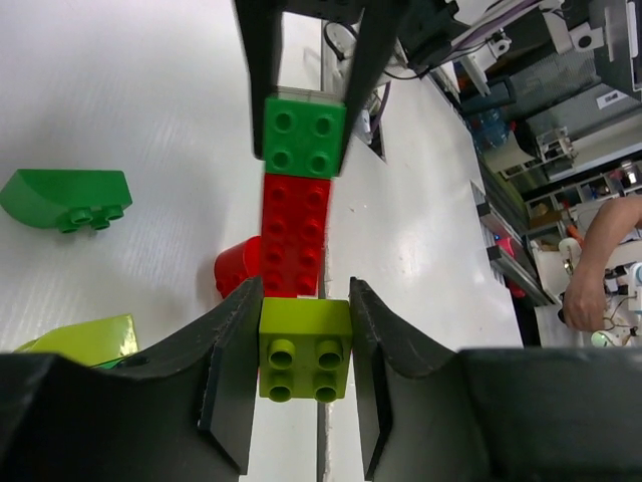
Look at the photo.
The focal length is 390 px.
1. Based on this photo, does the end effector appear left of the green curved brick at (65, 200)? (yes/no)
no
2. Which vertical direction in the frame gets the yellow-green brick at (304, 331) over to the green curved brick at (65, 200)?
up
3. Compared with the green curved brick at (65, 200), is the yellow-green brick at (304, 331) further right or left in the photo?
right
